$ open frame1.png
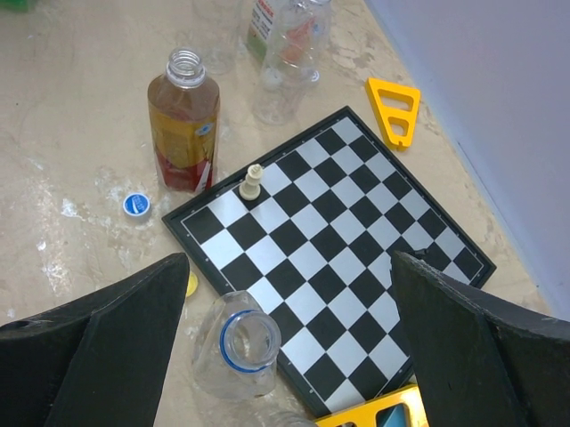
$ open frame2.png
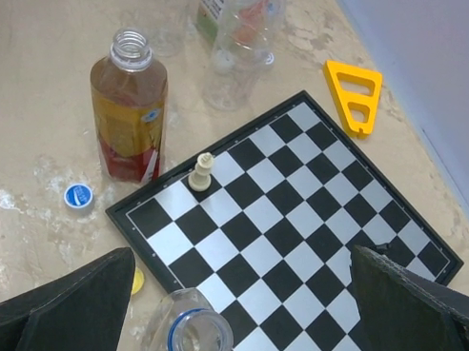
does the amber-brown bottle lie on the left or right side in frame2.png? Left
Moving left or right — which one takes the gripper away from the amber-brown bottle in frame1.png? Right
